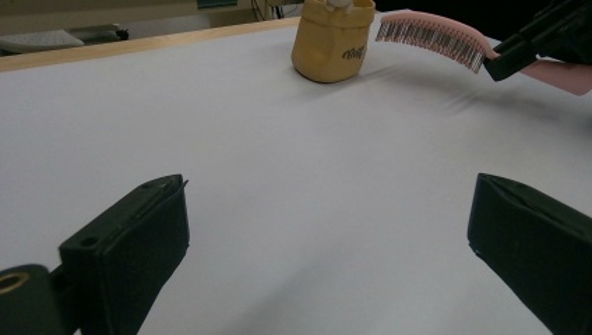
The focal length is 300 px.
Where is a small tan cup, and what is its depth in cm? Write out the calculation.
Pixel: (334, 31)
Edges: (298, 30), (366, 46)
Size in pixels = √((366 - 298)² + (46 - 30)²) = 70 px
Physical size ≈ 7.5 cm
Distance from the camera = focal length · physical size / size in pixels = 300 · 7.5 / 70 = 32.1 cm
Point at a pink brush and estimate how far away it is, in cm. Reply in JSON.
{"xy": [426, 31], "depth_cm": 31.3}
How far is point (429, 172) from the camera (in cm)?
24.0
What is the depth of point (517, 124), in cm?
31.5
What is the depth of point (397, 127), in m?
0.28
